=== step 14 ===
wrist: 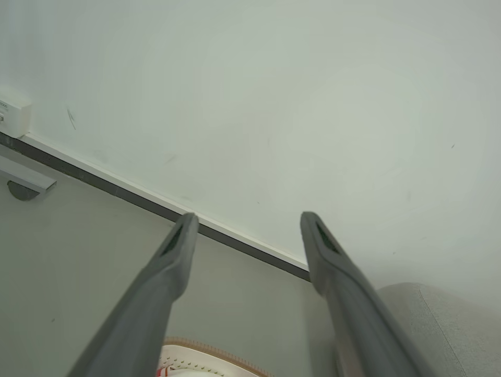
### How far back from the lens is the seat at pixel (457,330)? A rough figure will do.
19 in

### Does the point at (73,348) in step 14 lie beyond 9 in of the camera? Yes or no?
Yes

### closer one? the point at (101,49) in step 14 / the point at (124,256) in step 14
The point at (101,49) in step 14

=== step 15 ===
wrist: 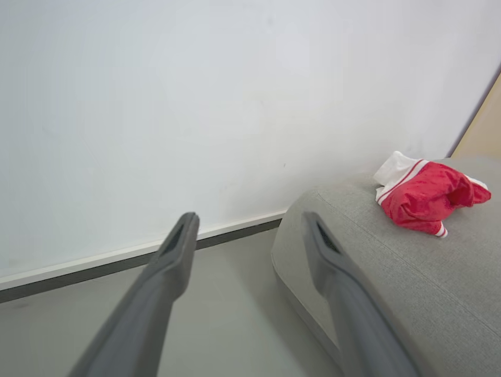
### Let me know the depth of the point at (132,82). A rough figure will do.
16 in

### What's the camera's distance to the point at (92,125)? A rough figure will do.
16 in

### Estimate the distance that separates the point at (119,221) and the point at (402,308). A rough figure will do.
21 in

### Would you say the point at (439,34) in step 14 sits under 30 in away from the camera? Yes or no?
Yes

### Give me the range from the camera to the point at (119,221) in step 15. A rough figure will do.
21 in

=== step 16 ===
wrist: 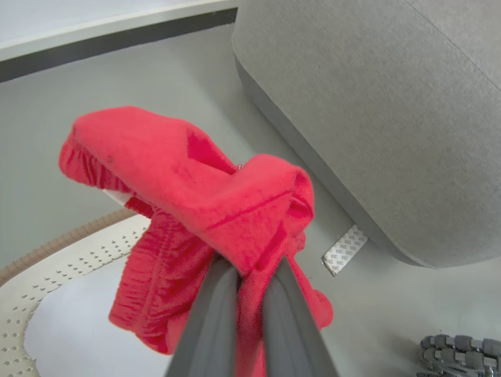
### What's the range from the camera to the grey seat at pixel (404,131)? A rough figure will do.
12 in

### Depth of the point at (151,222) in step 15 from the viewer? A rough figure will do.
23 in

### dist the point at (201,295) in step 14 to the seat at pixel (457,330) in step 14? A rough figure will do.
21 in

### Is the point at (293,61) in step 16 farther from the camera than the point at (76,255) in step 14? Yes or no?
No

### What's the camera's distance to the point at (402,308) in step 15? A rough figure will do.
15 in

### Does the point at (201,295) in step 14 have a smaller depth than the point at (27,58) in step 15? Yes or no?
No

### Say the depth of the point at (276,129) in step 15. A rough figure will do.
26 in

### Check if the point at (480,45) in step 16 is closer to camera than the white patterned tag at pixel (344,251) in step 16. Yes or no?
Yes

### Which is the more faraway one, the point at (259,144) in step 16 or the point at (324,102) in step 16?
The point at (259,144) in step 16

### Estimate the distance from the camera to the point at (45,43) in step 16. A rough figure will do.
16 in

